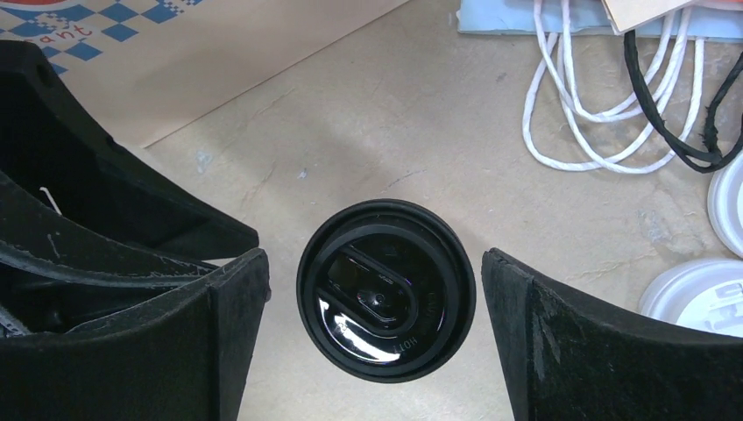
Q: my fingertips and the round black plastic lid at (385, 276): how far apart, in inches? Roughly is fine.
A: 1 in
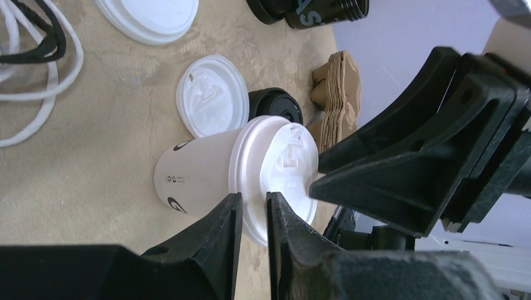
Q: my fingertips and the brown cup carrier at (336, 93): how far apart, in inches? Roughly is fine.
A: 13 in
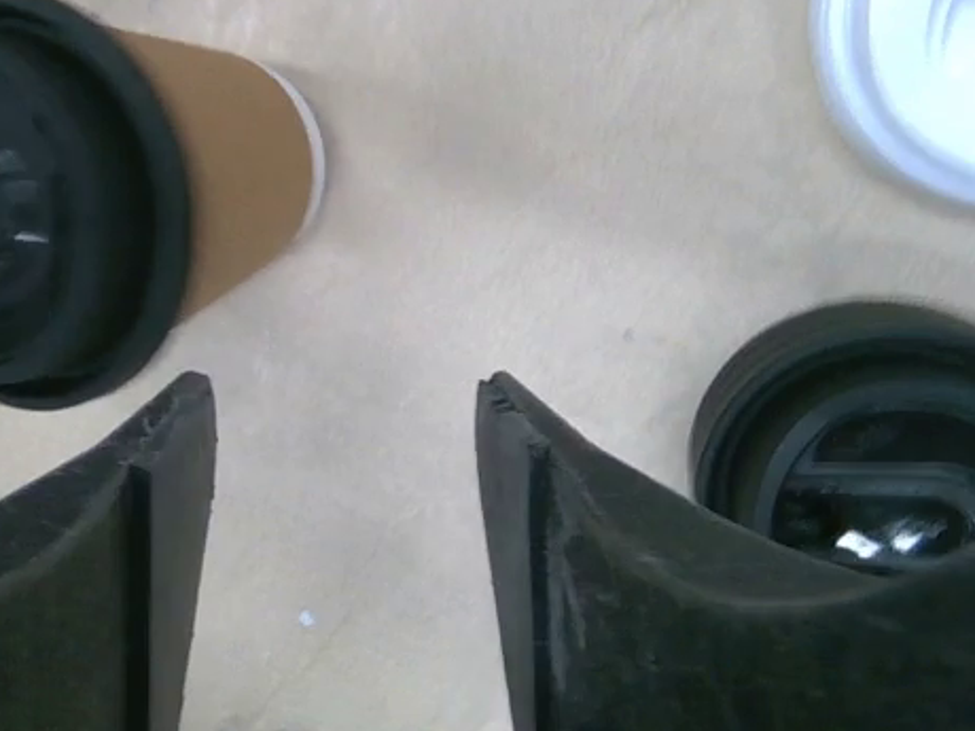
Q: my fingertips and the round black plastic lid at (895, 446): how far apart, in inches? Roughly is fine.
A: 5 in
